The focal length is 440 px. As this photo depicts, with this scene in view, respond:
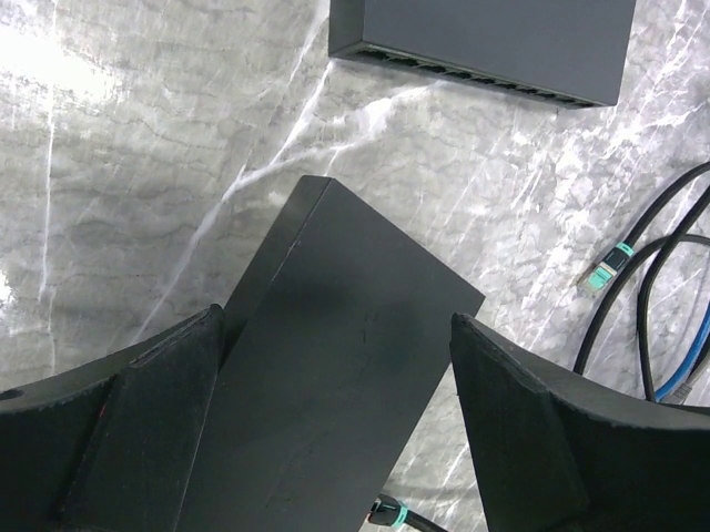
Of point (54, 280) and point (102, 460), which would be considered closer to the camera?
point (102, 460)

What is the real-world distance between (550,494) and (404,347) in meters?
0.10

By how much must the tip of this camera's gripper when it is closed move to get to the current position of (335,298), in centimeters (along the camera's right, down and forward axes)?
(0.0, -0.7, 0.5)

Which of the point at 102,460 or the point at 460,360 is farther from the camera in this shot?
the point at 460,360

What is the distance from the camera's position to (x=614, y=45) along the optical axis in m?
0.21

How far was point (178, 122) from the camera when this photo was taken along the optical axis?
5.65 inches

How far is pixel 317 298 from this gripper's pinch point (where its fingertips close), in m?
0.01

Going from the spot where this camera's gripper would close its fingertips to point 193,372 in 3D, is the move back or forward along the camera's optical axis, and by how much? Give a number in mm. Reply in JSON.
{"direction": "back", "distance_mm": 28}

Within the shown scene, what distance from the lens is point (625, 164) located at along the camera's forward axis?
0.939 feet

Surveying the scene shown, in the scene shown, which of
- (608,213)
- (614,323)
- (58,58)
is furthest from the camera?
(614,323)

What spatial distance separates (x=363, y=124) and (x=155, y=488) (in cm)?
14.5

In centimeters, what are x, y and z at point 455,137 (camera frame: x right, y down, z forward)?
(4.8, -6.2, 20.6)

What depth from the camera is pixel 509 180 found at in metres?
0.23

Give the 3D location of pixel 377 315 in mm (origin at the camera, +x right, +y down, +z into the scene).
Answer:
(9, 18, 166)

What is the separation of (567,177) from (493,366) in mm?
195

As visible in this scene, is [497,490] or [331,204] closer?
[497,490]

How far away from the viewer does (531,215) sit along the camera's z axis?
0.812 feet

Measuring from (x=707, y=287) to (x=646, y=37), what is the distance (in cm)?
25.6

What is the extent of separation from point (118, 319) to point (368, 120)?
12.2cm

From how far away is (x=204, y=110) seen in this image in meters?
0.15

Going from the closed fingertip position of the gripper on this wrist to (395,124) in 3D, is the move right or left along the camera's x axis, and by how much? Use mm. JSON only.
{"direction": "right", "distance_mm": 24}

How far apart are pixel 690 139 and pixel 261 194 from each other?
338 millimetres

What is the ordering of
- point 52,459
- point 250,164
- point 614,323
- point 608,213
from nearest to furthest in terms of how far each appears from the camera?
1. point 52,459
2. point 250,164
3. point 608,213
4. point 614,323

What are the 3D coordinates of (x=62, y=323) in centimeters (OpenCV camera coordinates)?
(-9.4, 1.7, 13.9)

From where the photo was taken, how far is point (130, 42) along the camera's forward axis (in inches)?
5.20

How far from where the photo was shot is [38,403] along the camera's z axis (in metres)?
0.07

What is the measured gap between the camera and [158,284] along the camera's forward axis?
15.1cm
